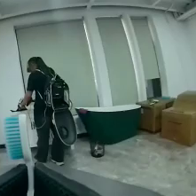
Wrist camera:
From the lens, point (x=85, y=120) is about 2.3 m away.
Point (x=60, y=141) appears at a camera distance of 1.6 m.
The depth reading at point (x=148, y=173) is 1.5 m.
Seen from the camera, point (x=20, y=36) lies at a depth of 2.3 m.
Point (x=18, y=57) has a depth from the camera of 2.3 m.
